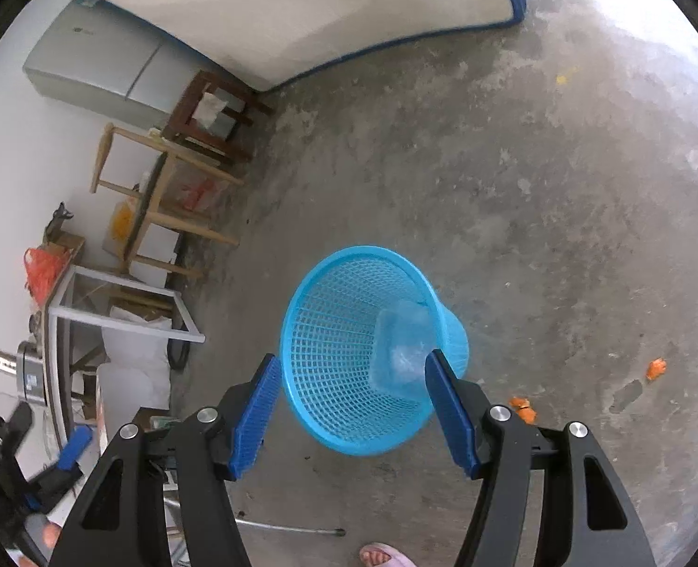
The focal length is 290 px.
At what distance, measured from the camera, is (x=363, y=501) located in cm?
48.0

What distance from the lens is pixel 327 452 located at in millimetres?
572

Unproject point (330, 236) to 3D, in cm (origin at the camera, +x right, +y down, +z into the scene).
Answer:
(-4.5, -11.6, 71.5)

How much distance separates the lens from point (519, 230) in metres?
0.42

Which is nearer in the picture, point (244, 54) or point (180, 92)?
point (244, 54)

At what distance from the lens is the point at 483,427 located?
70 millimetres

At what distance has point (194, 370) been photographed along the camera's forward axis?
1142mm

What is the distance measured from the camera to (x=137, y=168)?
161.9 centimetres

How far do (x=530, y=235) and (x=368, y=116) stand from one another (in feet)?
1.90

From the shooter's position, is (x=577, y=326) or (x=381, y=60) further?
(x=381, y=60)

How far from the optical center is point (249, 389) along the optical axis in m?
0.09

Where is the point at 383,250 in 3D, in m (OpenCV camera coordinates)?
(0.039, -0.036, 0.317)

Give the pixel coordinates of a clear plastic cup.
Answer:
(401, 348)

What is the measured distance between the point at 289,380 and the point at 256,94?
1736mm

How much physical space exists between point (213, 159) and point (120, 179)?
1.08m

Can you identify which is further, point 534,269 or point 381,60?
point 381,60

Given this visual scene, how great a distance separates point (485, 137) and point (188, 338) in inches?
49.11

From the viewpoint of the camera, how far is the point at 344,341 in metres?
0.46
